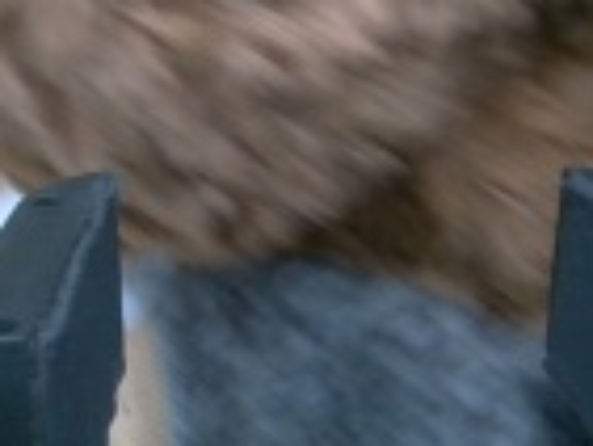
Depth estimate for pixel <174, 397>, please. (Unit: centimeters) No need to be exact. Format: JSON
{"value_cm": 17}
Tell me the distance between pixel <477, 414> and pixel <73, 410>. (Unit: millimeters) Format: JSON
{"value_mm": 109}
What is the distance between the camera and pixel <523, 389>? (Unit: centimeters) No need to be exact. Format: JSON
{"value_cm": 17}
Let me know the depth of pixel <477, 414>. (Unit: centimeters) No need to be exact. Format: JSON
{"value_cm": 17}
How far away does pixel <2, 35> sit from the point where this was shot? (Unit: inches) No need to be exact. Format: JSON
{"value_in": 6}
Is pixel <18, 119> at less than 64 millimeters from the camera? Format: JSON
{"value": false}
